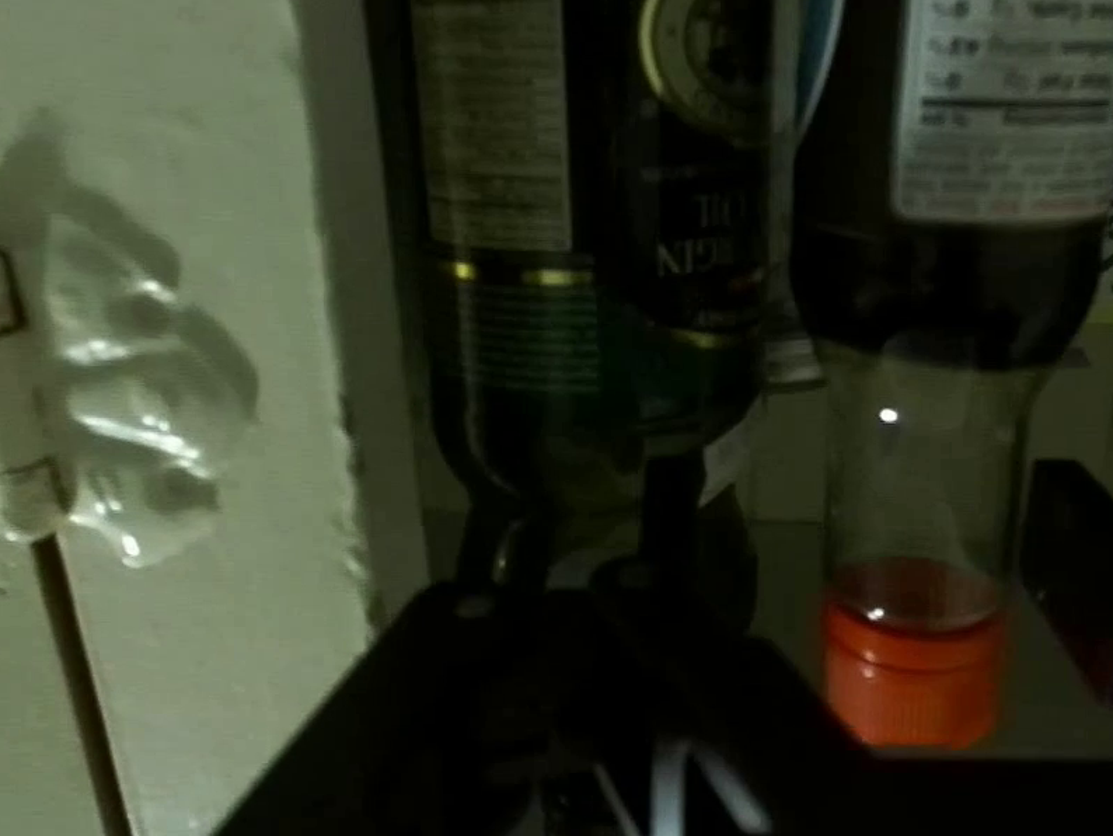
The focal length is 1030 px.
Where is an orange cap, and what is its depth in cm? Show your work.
Location: (913, 685)
Edges: (825, 671), (1000, 685)
Apparent span = √((1000 - 825)² + (685 - 671)²) = 176 px
Physical span ≈ 3.0 cm
Distance = focal length × physical span / apparent span = 1030 × 3.0 / 176 = 17.6 cm
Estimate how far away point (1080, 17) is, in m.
0.135
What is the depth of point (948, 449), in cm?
15.8
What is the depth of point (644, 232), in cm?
17.1
